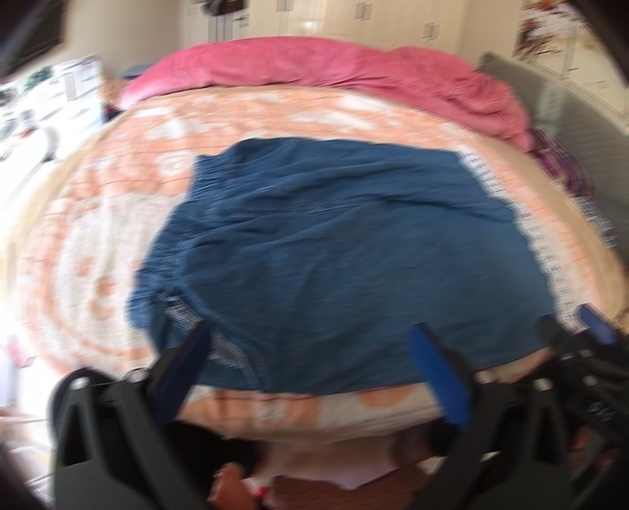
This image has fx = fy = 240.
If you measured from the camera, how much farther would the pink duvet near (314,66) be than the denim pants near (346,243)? 43.6 cm
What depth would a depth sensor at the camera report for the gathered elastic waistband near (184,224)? 18.5 cm
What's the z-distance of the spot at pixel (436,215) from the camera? 25.2 cm
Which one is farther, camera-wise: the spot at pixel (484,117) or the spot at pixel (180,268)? the spot at pixel (484,117)
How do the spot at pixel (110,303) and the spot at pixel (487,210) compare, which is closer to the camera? the spot at pixel (110,303)
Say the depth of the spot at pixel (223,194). 21.0 cm
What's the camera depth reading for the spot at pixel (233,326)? 13.8 cm
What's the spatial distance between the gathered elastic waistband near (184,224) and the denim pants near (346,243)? 14.1 cm
